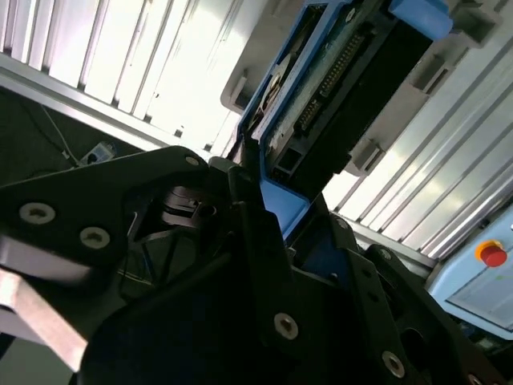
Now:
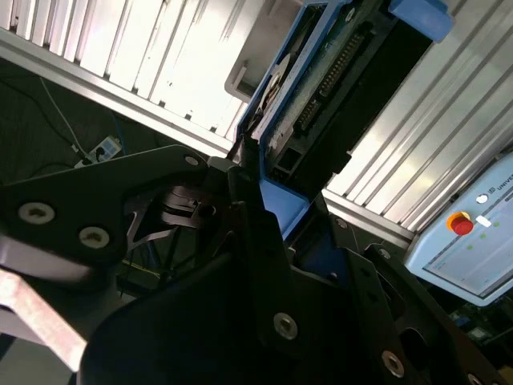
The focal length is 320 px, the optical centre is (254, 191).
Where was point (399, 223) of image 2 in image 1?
[419, 250]
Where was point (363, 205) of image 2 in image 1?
[379, 231]
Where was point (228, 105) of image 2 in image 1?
[224, 120]
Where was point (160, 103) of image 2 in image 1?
[146, 118]
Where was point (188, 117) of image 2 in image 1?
[179, 134]
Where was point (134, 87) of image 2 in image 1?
[114, 100]
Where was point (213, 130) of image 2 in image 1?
[208, 148]
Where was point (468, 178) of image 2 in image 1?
[500, 201]
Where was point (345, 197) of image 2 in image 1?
[358, 222]
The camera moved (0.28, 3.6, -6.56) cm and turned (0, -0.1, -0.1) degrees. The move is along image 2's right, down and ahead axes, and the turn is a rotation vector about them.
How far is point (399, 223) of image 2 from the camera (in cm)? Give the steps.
Match in image 1: (419, 250)
Lens distortion: small
Without the rotation = (419, 250) rotated by (0, 0.1, 0.1) degrees = (420, 250)
Parallax in y = 250 - 223 = 27 px
Pixels from centre = 250 - 191 = 59 px
Depth = (focal length * move down - pixels from centre * move ahead) / parallax = (320 * 3.6 - 59 * (-6.56)) / 27 = (1152 - (-387.04)) / 27 = 1539.04 / 27 = 57.0 cm
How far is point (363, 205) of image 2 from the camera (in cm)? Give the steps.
Match in image 1: (379, 231)
Lens distortion: small
Without the rotation = (379, 231) rotated by (0, 0.1, 0.1) degrees = (380, 231)
Parallax in y = 231 - 205 = 26 px
Pixels from centre = 231 - 191 = 40 px
Depth = (focal length * move down - pixels from centre * move ahead) / parallax = (320 * 3.6 - 40 * (-6.56)) / 26 = (1152 - (-262.4)) / 26 = 1414.4 / 26 = 54.4 cm
